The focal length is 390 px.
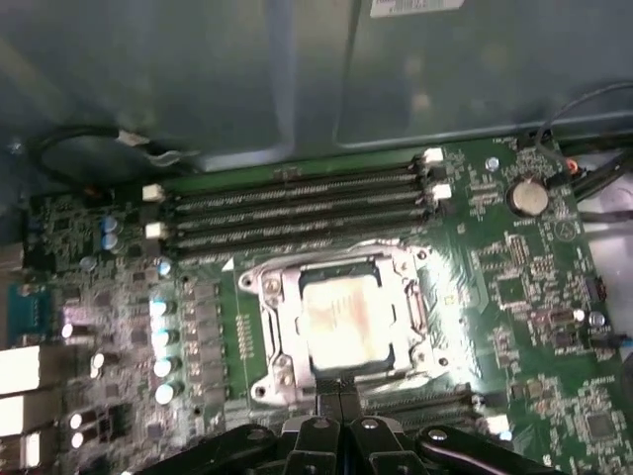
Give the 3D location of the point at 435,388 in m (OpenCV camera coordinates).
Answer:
(0.062, 0.075, 0.198)

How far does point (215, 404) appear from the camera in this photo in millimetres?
193

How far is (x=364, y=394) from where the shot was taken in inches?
7.68

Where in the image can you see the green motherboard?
[514, 298]

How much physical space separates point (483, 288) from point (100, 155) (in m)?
0.20

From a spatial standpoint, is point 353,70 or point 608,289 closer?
point 353,70

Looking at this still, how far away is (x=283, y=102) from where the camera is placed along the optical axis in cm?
16.8

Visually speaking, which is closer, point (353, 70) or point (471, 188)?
point (353, 70)

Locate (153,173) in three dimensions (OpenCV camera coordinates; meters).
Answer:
(-0.087, -0.037, 0.211)

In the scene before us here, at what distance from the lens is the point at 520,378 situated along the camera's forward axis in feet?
0.66

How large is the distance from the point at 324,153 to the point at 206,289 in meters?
0.10

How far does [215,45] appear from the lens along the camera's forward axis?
12.9 centimetres

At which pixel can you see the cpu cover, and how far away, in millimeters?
(288, 328), 197 millimeters

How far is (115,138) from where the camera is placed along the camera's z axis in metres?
0.17

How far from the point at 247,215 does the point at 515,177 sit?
153 millimetres

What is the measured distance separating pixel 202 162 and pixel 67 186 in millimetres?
71

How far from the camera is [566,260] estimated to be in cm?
21.6

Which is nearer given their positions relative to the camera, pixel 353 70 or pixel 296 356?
pixel 353 70

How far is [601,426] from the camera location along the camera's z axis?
0.651ft
